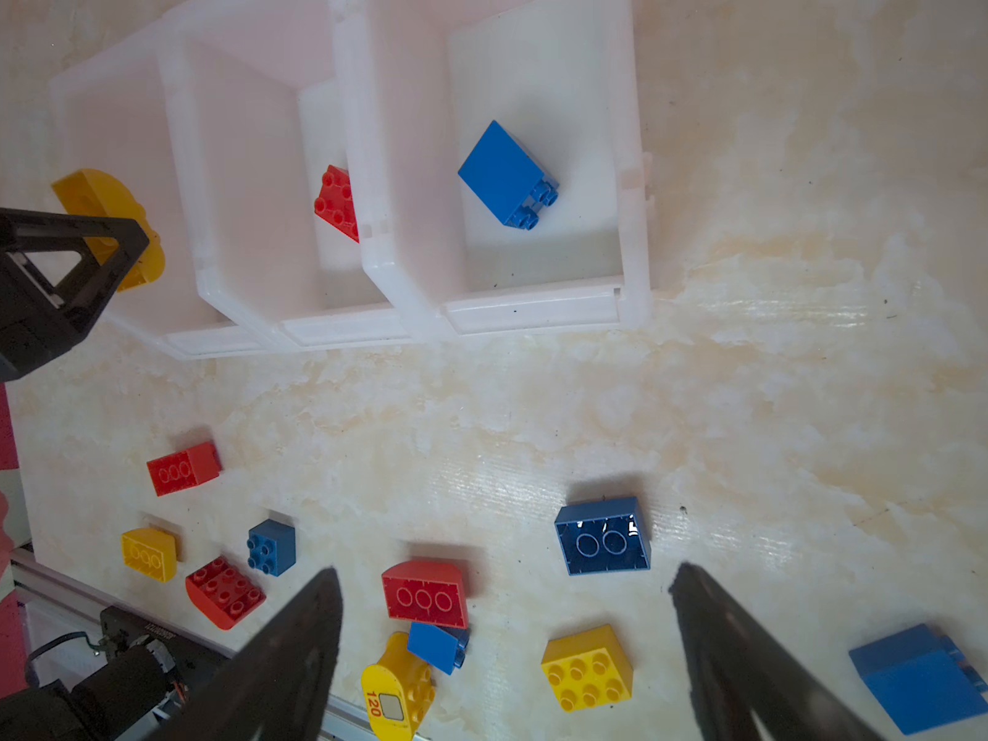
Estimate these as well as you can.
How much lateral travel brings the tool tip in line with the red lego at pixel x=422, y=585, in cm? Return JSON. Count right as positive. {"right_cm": -5.7}
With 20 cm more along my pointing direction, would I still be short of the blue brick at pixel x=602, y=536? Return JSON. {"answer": false}
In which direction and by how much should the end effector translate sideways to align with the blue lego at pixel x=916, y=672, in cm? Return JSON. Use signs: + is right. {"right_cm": 19.7}
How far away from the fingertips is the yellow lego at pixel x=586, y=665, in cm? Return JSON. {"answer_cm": 21.3}
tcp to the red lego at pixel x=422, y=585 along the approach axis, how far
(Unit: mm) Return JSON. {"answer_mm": 132}
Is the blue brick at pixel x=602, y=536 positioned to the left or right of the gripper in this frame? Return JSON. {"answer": "right"}
